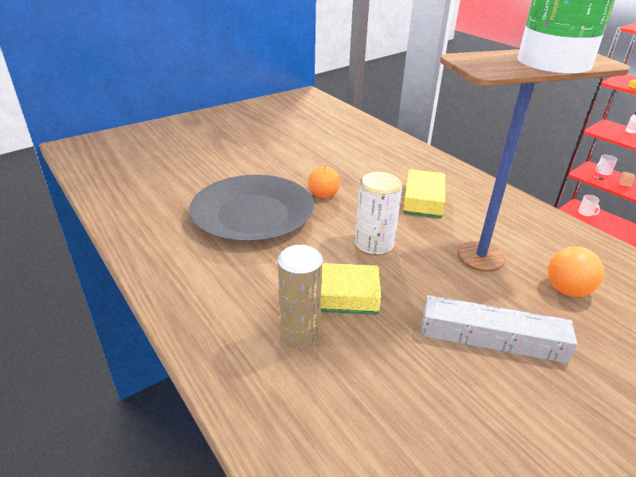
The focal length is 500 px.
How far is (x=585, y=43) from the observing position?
56.9 centimetres

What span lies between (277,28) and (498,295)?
3.103 ft

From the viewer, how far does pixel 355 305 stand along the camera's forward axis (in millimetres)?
687

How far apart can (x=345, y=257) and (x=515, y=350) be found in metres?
0.289

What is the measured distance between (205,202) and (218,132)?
13.56 inches

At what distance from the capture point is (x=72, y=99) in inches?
43.69

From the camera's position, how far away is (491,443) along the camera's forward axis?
54.0cm

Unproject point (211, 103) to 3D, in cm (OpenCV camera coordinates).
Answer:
(-28.3, -35.7, 131.2)

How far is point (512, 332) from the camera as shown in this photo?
2.053ft

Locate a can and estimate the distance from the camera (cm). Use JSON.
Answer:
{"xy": [300, 295], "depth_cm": 58.4}

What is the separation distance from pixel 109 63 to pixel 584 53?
38.10 inches

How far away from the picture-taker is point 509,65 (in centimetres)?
60.7

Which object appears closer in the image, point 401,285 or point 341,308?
point 341,308

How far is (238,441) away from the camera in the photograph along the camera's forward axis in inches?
21.05

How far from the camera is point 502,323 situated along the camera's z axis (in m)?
0.637

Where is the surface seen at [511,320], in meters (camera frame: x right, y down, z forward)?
(0.251, 0.107, 0.642)

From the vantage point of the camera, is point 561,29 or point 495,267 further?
point 495,267

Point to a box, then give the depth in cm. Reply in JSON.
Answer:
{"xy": [499, 328], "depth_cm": 63.0}

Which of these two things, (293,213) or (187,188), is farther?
(187,188)

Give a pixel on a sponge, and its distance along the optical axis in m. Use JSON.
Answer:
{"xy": [424, 194], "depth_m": 0.897}
